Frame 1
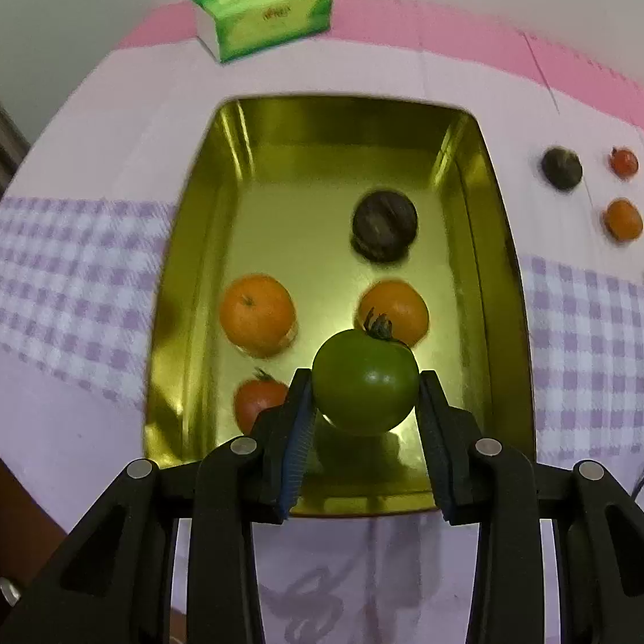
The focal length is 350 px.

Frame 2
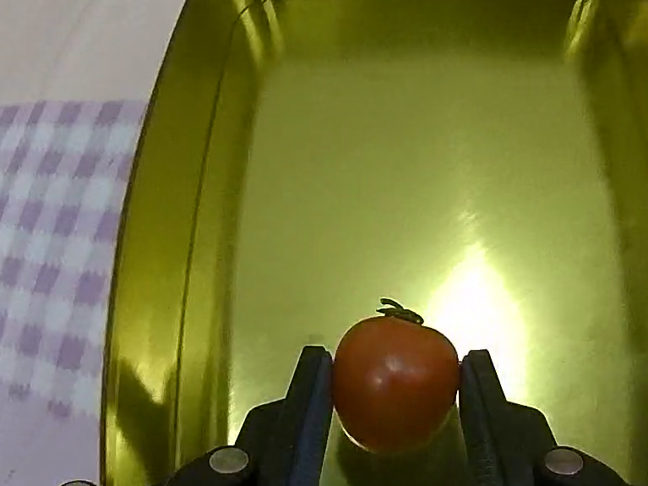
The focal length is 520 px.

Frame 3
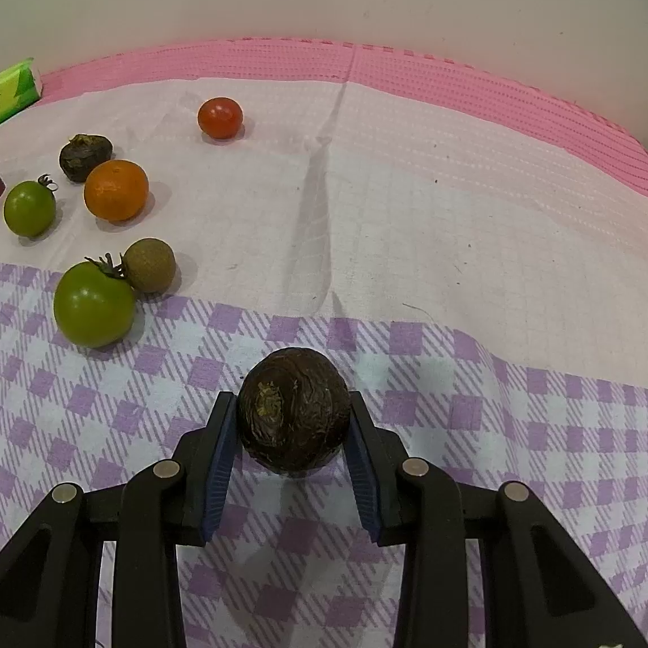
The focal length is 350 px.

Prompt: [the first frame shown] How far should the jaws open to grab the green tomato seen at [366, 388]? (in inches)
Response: 1.4

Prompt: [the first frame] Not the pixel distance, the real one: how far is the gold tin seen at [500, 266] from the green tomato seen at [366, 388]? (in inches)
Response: 4.7

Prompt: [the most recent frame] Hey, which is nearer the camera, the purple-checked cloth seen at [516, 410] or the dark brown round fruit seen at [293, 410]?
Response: dark brown round fruit

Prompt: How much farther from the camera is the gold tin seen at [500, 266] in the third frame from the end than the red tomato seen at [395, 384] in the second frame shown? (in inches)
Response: 3.1

